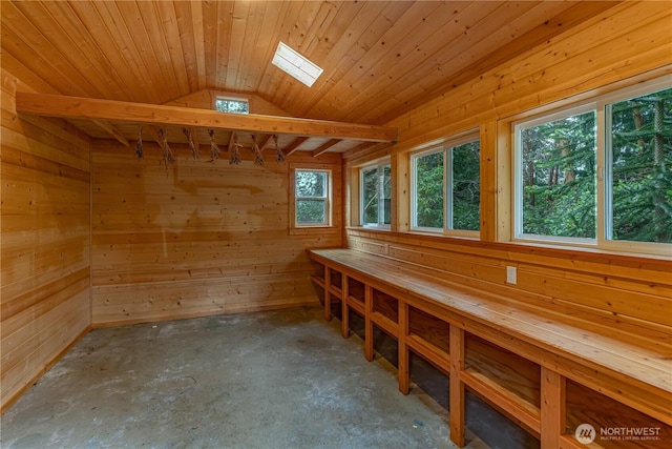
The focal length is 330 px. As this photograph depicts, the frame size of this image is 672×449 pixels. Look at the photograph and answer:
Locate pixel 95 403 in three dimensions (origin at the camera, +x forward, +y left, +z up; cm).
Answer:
(253, 186, -138)

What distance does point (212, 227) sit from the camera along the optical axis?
4785 mm

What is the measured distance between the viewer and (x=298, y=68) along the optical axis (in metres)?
3.60

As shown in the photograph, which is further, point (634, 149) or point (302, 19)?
point (302, 19)

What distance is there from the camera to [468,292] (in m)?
2.41

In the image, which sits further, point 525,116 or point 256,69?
point 256,69

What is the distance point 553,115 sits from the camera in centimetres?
213

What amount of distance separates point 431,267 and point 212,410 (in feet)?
7.17

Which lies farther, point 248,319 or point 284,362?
point 248,319

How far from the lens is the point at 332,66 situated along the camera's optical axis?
3.25 m

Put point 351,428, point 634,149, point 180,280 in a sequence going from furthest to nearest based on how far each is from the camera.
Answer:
1. point 180,280
2. point 351,428
3. point 634,149

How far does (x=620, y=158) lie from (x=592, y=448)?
145cm

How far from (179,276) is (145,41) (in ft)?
9.77

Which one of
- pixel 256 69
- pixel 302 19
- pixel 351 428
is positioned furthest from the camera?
pixel 256 69

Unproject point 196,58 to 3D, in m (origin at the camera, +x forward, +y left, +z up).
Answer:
(3.55, 1.51, 1.80)

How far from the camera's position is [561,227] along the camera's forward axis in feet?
6.97

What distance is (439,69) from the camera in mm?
2730

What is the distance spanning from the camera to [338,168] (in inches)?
212

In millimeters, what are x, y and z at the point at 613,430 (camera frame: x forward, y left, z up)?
(1383, -1174, -870)

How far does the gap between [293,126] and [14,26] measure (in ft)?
6.76

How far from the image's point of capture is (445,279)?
2.88 metres

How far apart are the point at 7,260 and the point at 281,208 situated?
3143mm

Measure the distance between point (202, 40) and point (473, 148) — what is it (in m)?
2.81
